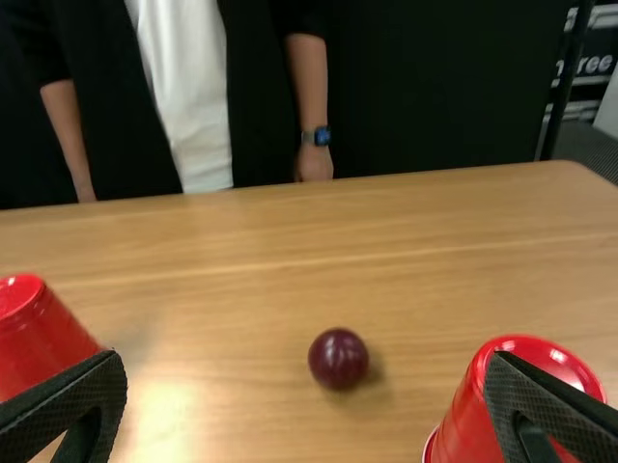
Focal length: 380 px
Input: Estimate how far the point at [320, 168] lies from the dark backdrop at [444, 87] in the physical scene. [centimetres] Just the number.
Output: 35.8
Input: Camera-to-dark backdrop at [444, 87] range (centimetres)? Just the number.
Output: 82.8
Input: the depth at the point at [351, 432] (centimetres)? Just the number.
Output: 29.4
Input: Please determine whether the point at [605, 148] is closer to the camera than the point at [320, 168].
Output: no
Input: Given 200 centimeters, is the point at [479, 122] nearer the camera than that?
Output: yes
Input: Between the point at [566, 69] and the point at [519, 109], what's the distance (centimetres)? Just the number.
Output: 19.3
